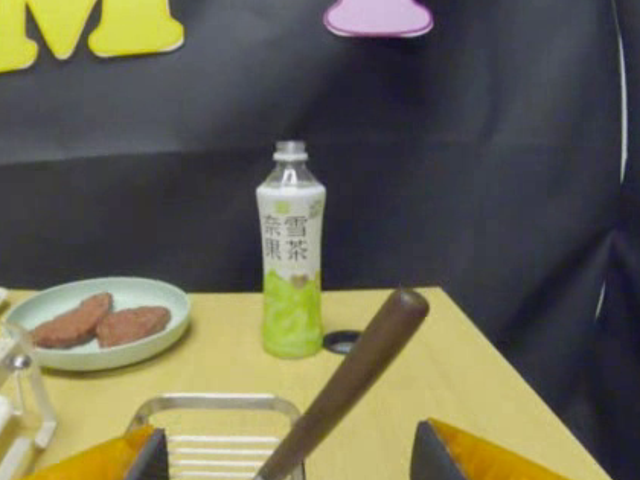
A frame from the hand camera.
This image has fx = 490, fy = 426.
The direct distance between the green-labelled drink bottle at (291, 255) and the spot at pixel (329, 334) works out to 0.123 m.
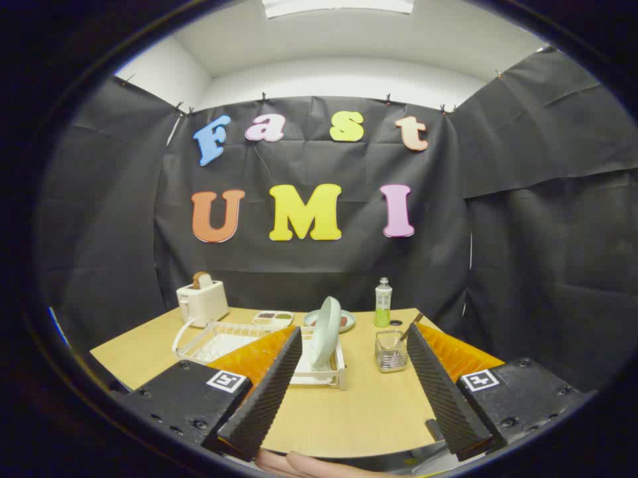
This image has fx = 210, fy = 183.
The direct distance between the basket at (391, 351) and the dish rack at (325, 374) works out to 0.176 m.
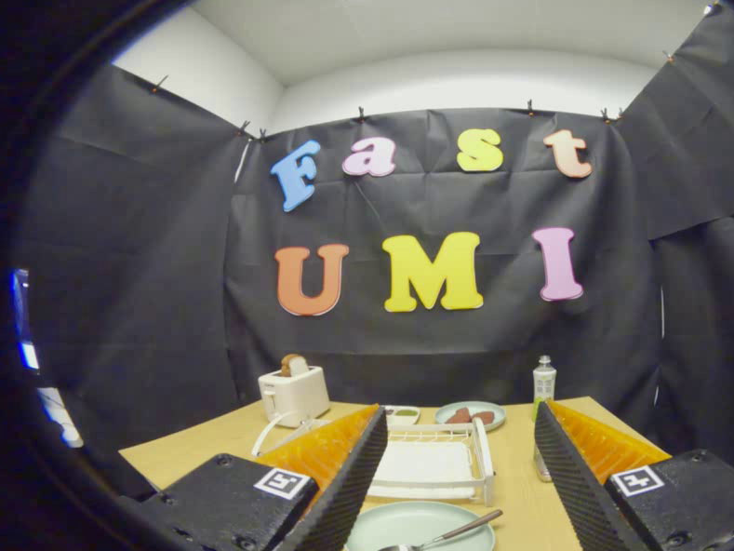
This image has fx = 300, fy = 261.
The direct distance between the spot at pixel (656, 219) and the white toaster at (293, 393) works out to 1.396 m.
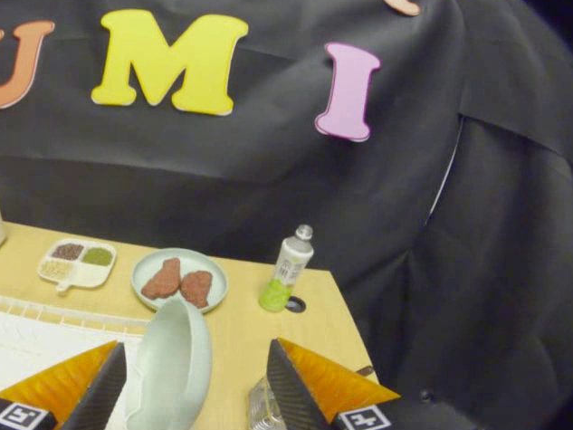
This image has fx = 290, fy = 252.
The direct distance between the spot at pixel (34, 394) and the dim cloth wall at (195, 163) works out to 0.688 m.
